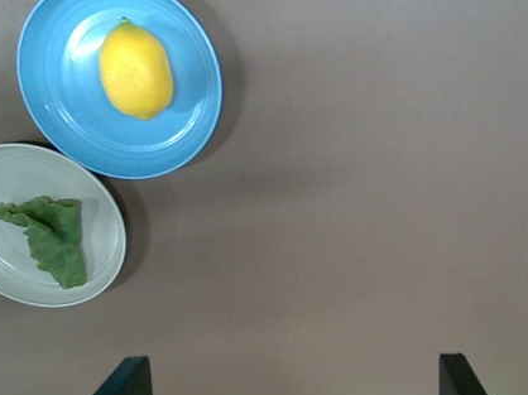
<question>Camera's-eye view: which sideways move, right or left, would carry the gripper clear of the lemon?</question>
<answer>right</answer>
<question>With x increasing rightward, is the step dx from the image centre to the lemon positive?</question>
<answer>no</answer>
